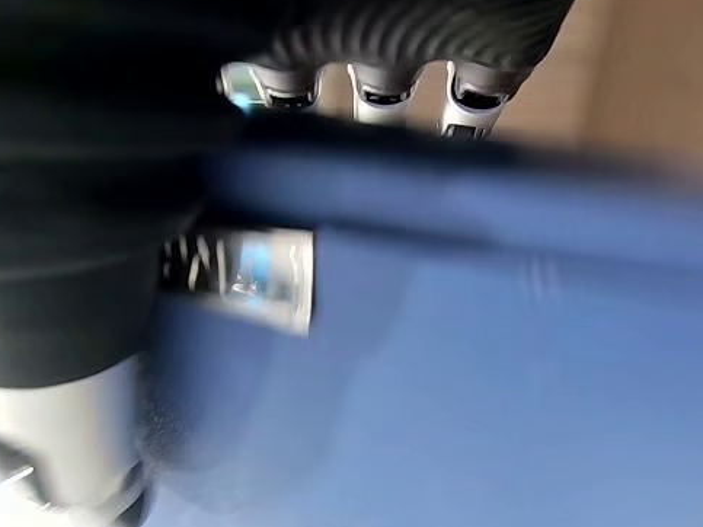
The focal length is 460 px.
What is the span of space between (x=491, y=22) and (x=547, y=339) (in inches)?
1.97

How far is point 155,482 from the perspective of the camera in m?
0.102

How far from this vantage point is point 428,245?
7.9 centimetres

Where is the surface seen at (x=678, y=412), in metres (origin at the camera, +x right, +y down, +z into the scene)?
(0.054, 0.025, 0.083)

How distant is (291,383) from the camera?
9.1 centimetres

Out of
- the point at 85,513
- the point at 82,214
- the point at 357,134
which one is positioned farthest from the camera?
the point at 85,513

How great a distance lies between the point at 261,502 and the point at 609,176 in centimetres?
9.3

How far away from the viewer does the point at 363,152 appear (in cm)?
7.7

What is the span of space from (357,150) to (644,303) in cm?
5.1

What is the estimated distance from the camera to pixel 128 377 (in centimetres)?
7.2

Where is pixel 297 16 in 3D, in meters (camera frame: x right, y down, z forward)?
(-0.007, -0.030, 0.058)

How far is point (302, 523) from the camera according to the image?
0.332ft

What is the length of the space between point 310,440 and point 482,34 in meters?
0.079

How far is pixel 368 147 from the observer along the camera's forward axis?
0.077 metres

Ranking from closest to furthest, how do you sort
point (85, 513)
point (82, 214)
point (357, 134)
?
point (82, 214)
point (357, 134)
point (85, 513)

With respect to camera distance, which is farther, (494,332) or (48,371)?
(494,332)

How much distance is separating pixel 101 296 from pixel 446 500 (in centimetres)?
7.7

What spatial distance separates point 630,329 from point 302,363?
0.056 metres

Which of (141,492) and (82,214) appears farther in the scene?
(141,492)

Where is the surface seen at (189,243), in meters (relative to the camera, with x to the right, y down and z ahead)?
(-0.029, -0.004, 0.081)

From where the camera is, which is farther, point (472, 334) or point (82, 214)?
point (472, 334)

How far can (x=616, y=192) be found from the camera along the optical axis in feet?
0.244

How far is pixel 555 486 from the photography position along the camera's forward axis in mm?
89
